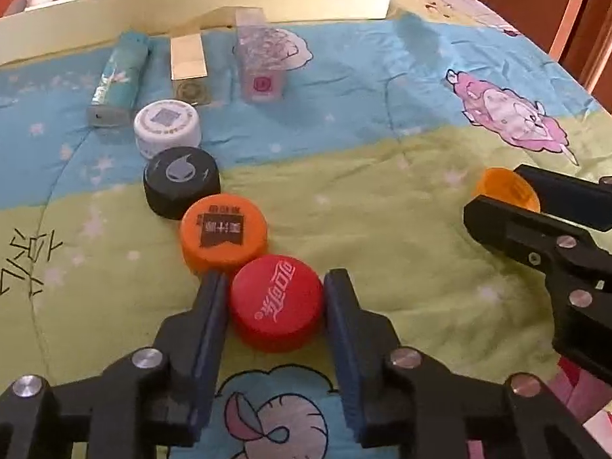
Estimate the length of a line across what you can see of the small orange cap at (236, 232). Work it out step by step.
Real size ~ 2.9 cm
Endpoints: (180, 236), (267, 231)
Size in pixels = sqrt((267 - 180)**2 + (236 - 231)**2) = 87 px
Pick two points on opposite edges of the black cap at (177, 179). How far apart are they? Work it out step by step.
Real size ~ 3.0 cm
Endpoints: (147, 201), (211, 157)
Size in pixels = sqrt((211 - 147)**2 + (201 - 157)**2) = 78 px
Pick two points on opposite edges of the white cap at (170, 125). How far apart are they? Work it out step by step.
Real size ~ 2.8 cm
Endpoints: (135, 134), (198, 118)
Size in pixels = sqrt((198 - 135)**2 + (134 - 118)**2) = 65 px
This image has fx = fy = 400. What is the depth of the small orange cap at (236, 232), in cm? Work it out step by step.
Depth = focal length * real size / size in pixels = 400 * 2.9 / 87 = 13.3 cm
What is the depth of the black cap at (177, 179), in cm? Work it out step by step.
Depth = focal length * real size / size in pixels = 400 * 3.0 / 78 = 15.4 cm
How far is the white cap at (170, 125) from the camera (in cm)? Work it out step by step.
Depth = focal length * real size / size in pixels = 400 * 2.8 / 65 = 17.2 cm
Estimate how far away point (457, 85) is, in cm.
23.1
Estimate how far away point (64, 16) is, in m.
0.215
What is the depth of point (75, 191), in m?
0.151
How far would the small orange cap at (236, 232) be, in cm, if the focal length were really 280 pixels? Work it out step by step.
Depth = focal length * real size / size in pixels = 280 * 2.9 / 87 = 9.3 cm
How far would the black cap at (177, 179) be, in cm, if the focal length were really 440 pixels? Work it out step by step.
Depth = focal length * real size / size in pixels = 440 * 3.0 / 78 = 16.9 cm
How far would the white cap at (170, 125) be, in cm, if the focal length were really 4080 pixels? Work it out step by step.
Depth = focal length * real size / size in pixels = 4080 * 2.8 / 65 = 175.8 cm
